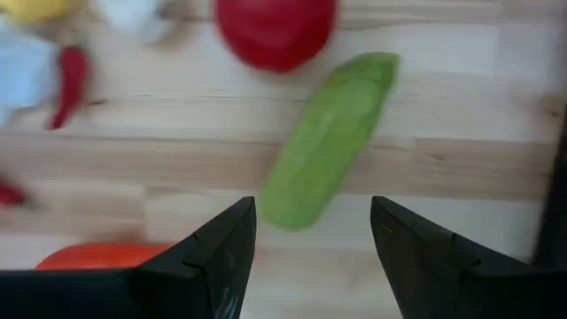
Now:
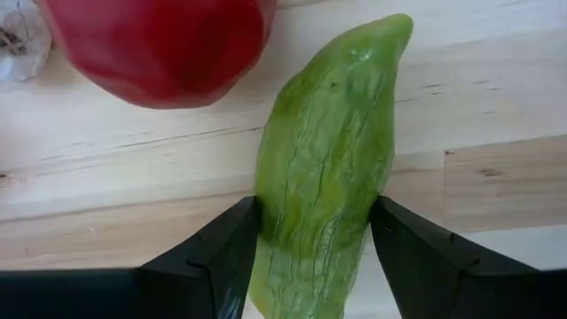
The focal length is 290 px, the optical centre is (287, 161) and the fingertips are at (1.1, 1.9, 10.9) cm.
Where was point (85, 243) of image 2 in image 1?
[153, 163]
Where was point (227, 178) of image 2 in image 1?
[267, 132]
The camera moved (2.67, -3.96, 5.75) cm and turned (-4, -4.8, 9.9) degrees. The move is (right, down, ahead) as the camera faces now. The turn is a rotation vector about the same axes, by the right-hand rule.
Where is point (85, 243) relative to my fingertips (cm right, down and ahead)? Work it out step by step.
Same point in image 1: (153, 163)
Lens distortion: small
Corrected for the turn = (153, 163) rotated by (4, 4.8, -9.9) degrees = (182, 163)
Shift in x = 182 - 85 = 97 px
Pixels from centre = 182 - 287 = -105 px
Depth = (focal length × move right - pixels from centre × move ahead) / shift = (290 × 2.67 - (-105) × 5.75) / 97 = (774.3 - (-603.75)) / 97 = 1378.05 / 97 = 14.2 cm
Right of the camera = (x - centre x) × depth / focal length = (85 - 287) × 14.2 / 290 = -9.9 cm
Down from the camera = (y - centre y) × depth / focal length = (243 - 161) × 14.2 / 290 = 4.0 cm
Offset = (right, down, depth) - fingertips = (-9.9, 4.0, 14.2) - (1.1, 1.9, 10.9) = (-11.0, 2.1, 3.3) cm
Would closing now pinch that exact spot? no
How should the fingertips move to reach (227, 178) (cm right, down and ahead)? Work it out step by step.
Same point in image 1: (267, 132)
Lens distortion: small
Corrected for the turn = (267, 132) rotated by (4, 4.8, -9.9) degrees = (285, 113)
Shift in y = 113 - 178 = -65 px
Pixels from centre = 113 - 161 = -48 px
Depth = (focal length × move down - pixels from centre × move ahead) / shift = (290 × (-3.96) - (-48) × 5.75) / (-65) = (-1148.4 - (-276)) / (-65) = -872.4 / (-65) = 13.4 cm
Right of the camera = (x - centre x) × depth / focal length = (227 - 287) × 13.4 / 290 = -2.8 cm
Down from the camera = (y - centre y) × depth / focal length = (178 - 161) × 13.4 / 290 = 0.8 cm
Offset = (right, down, depth) - fingertips = (-2.8, 0.8, 13.4) - (1.1, 1.9, 10.9) = (-3.9, -1.1, 2.5) cm
Would closing now pinch that exact spot? no
